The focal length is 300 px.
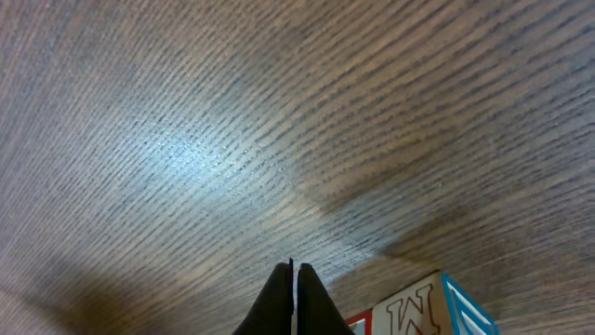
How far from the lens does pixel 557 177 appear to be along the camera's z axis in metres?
0.084

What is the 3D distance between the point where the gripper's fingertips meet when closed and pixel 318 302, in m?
0.029

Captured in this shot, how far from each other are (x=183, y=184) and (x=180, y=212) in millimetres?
14

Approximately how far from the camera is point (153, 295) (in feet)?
0.504

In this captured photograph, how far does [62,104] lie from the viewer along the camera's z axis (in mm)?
127

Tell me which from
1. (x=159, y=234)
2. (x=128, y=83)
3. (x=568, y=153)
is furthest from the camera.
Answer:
(x=159, y=234)

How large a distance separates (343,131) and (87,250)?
149mm

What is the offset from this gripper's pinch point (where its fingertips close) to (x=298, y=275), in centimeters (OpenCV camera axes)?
(0.1, -0.5, -1.1)

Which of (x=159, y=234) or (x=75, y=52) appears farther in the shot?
(x=159, y=234)

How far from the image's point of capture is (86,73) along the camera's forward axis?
117 millimetres

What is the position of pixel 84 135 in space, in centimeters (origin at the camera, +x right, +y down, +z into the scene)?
(-9.0, -1.4, 12.8)

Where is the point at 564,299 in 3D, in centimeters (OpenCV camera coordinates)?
(8.6, 4.2, 9.5)

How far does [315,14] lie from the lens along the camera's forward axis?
0.087 meters

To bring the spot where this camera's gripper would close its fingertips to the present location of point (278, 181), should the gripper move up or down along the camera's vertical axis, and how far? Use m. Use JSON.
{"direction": "up", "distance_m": 0.029}

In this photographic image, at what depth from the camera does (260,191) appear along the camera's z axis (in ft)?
0.371

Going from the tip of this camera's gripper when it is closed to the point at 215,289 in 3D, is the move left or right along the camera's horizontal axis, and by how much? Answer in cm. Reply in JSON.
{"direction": "left", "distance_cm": 3.7}

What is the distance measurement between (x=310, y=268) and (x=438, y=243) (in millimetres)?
46

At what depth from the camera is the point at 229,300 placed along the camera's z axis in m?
0.139

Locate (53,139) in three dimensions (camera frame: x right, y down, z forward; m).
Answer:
(-0.109, -0.013, 0.135)

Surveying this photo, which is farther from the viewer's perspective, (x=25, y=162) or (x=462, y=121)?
(x=25, y=162)

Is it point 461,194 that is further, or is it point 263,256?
point 263,256

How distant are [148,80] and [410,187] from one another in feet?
0.327

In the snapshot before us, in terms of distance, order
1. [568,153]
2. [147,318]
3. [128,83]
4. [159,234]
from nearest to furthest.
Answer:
[568,153] → [128,83] → [159,234] → [147,318]

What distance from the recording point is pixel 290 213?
0.113 m

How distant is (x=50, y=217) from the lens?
6.15 inches
